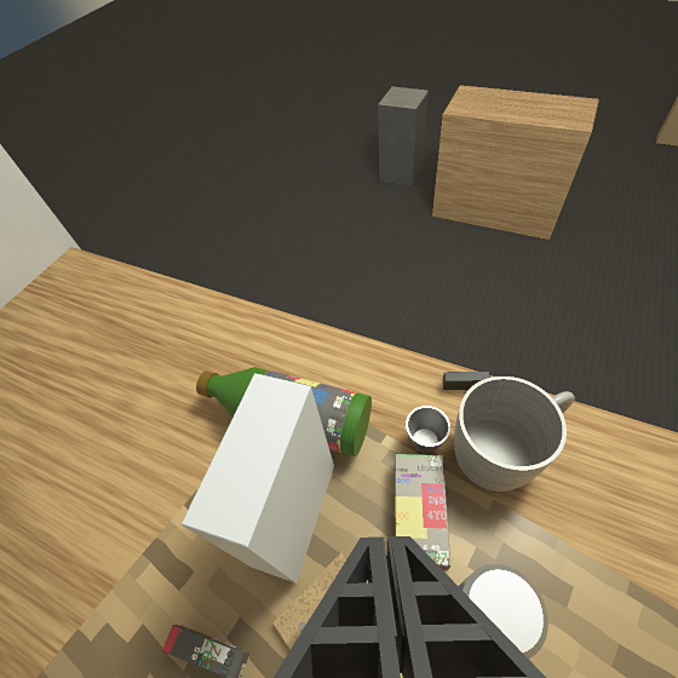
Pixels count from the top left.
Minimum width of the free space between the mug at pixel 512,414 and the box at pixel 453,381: 3.7 centimeters
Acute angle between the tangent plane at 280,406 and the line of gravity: 90°
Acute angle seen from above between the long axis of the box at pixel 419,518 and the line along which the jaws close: 85°
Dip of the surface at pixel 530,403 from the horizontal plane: 88°
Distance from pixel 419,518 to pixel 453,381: 16.5 centimeters
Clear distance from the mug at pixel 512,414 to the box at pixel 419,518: 1.5 centimeters
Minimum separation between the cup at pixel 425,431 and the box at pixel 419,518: 0.6 centimeters
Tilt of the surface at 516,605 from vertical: 90°
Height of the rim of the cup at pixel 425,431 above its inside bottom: 3.8 centimeters
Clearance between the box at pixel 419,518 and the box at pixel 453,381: 9.5 centimeters
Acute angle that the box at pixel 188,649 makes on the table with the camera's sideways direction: 17°
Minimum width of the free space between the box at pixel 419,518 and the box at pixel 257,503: 6.6 centimeters
